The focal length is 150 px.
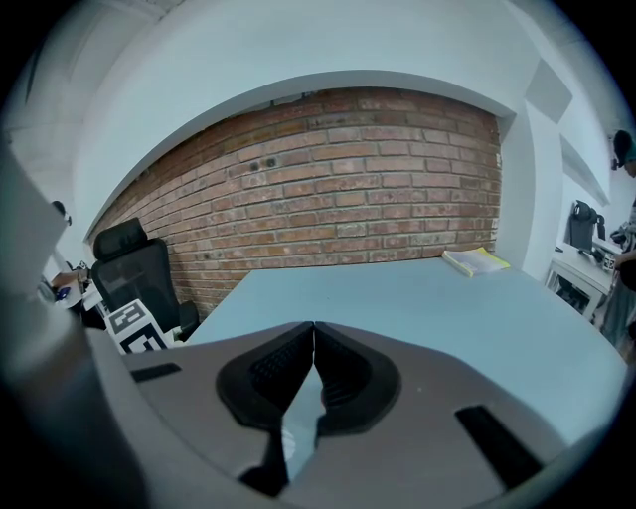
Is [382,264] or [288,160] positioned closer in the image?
[288,160]

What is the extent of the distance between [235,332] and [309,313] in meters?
0.204

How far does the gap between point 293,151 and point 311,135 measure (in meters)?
0.087

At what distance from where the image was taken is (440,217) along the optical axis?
50.2cm

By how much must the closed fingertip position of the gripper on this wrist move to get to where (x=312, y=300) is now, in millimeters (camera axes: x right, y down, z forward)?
(-2, 96, 325)

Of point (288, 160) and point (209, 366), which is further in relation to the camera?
point (288, 160)

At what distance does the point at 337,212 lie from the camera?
55.3cm

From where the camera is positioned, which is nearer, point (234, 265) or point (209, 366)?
point (209, 366)

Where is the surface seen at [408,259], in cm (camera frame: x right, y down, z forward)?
(39.8, 4.1, 58.1)

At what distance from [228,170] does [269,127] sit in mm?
245

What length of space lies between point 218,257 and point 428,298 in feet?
2.918

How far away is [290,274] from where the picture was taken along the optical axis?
1.959ft

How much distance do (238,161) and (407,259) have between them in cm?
81.3

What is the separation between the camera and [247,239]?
0.635 meters

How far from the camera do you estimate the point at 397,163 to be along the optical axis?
463mm

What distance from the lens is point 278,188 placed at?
54.6cm

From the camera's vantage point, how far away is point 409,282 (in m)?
0.438

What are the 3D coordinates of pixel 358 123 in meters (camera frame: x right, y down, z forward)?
(0.151, -0.448, 0.430)

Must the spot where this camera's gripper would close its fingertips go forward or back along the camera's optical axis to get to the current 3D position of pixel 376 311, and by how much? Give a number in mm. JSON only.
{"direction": "forward", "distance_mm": 246}

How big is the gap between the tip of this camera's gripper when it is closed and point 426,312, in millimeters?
364

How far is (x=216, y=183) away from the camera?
1.844ft

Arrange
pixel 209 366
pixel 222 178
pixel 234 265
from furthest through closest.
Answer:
1. pixel 234 265
2. pixel 222 178
3. pixel 209 366

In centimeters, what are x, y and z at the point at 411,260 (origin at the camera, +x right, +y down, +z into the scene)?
(40.3, 4.5, 56.6)

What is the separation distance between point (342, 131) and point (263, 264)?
2.069ft

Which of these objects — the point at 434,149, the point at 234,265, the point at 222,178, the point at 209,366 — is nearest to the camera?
the point at 209,366

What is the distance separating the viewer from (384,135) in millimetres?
433

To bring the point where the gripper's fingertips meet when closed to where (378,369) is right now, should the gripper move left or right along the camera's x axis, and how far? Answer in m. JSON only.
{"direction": "right", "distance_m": 0.033}
